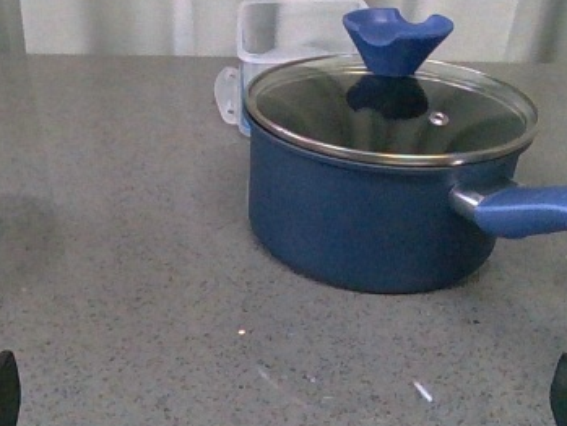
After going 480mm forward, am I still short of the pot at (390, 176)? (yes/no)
no
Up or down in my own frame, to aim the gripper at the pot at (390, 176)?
down
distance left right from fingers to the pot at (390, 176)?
right 7.7cm
